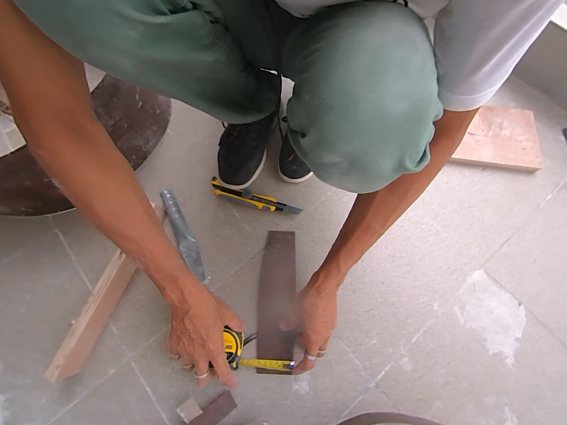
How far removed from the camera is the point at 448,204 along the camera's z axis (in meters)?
0.51

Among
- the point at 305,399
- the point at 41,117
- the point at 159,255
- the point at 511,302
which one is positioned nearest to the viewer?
the point at 41,117

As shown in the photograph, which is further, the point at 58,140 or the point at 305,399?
the point at 305,399

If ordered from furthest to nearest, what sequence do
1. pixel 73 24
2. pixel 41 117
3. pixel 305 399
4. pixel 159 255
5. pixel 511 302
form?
pixel 511 302, pixel 305 399, pixel 159 255, pixel 41 117, pixel 73 24

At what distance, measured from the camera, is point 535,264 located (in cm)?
48.9

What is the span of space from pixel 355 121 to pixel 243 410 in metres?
0.48

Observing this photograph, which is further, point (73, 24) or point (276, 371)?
point (276, 371)

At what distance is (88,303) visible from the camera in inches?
16.05

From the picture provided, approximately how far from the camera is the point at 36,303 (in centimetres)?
45.0

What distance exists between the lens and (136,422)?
0.41 metres

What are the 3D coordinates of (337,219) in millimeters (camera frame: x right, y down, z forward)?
(113, 15, 514)

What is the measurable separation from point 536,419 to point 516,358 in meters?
0.09

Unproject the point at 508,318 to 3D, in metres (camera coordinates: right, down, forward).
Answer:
(0.420, 0.197, 0.459)

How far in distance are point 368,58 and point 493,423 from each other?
0.60m

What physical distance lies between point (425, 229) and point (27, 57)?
599 millimetres

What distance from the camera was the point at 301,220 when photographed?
509 millimetres

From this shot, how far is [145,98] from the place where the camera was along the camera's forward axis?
0.49m

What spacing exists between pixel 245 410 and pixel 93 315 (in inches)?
11.78

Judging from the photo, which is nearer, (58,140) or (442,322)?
(58,140)

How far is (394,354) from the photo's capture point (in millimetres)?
439

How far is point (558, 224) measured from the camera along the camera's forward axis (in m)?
0.50

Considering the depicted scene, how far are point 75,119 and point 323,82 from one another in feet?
0.80

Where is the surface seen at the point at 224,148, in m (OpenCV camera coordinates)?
(-0.126, -0.137, 0.525)
